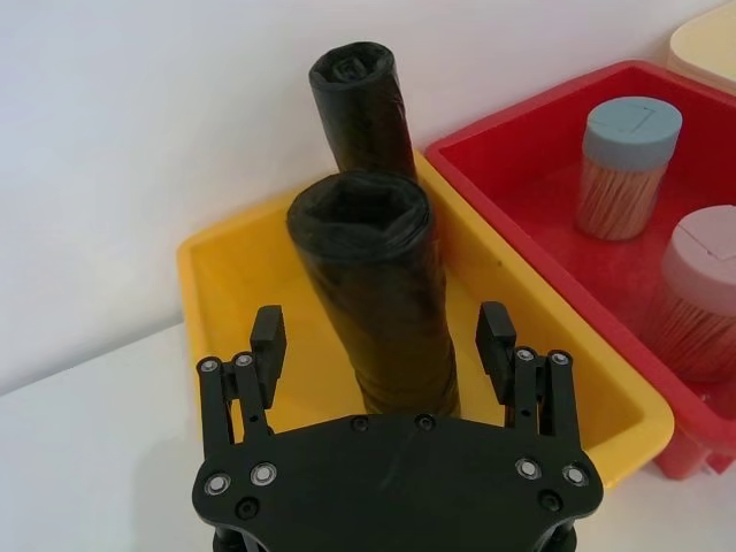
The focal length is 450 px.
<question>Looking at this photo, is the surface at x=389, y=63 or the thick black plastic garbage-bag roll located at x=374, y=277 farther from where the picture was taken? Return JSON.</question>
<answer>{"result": "surface at x=389, y=63"}</answer>
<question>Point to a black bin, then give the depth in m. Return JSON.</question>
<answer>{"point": null, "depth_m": null}</answer>
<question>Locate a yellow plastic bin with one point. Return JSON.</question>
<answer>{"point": [231, 289]}</answer>
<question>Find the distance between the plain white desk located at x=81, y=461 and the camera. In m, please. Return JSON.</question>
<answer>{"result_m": 0.304}</answer>
